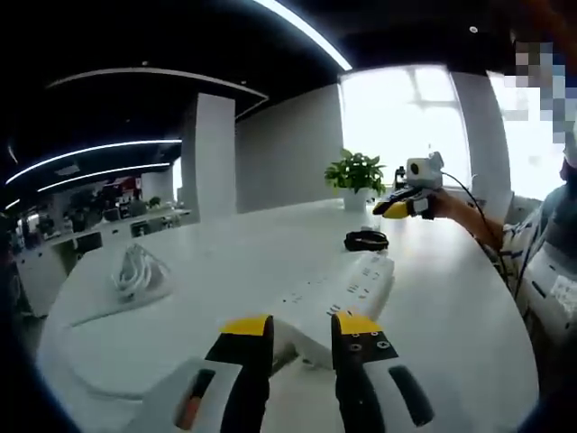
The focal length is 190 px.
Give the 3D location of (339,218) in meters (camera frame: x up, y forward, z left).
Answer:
(0.035, 0.771, -0.173)

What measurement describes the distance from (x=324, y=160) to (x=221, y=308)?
262.1 centimetres

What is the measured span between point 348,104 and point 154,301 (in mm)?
2822

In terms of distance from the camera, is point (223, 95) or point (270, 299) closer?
point (270, 299)

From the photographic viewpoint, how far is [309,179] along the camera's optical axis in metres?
2.75

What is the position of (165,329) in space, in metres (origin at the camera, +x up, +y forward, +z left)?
(-0.114, 0.151, 0.147)

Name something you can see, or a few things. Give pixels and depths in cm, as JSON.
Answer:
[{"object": "long white plastic power strip", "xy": [341, 293], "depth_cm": 18.5}]

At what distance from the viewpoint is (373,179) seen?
3.310 feet

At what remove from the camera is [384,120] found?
1.96 metres

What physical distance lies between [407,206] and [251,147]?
136.23 inches

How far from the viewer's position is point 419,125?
1711 millimetres

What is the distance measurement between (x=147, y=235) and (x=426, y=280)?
97.6 centimetres

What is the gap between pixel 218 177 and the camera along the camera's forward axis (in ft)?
8.27

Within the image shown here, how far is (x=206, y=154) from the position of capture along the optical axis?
91.11 inches

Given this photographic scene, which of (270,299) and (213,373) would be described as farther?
(270,299)

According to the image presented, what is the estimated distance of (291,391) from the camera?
0.10 meters

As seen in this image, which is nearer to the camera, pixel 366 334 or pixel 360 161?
pixel 366 334

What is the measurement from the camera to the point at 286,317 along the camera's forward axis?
0.505 ft
